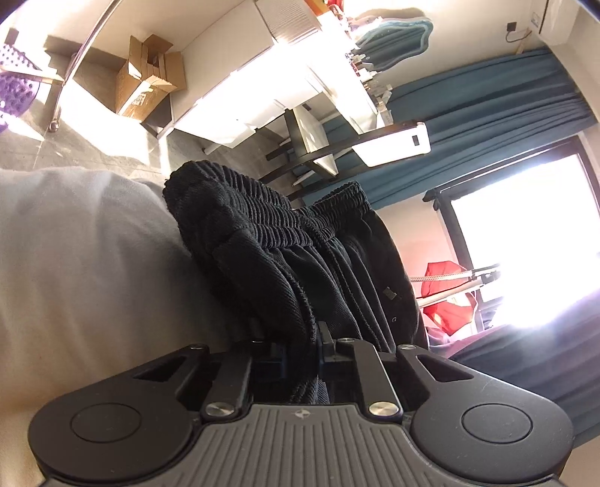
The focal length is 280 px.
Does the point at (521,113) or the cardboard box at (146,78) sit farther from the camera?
the point at (521,113)
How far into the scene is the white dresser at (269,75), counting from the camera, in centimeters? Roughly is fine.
about 82 centimeters
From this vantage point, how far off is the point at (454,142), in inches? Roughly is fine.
about 59 inches
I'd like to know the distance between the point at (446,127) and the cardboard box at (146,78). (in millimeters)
about 1719 millimeters
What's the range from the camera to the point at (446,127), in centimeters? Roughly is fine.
about 153 centimeters
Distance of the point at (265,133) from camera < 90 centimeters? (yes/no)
no
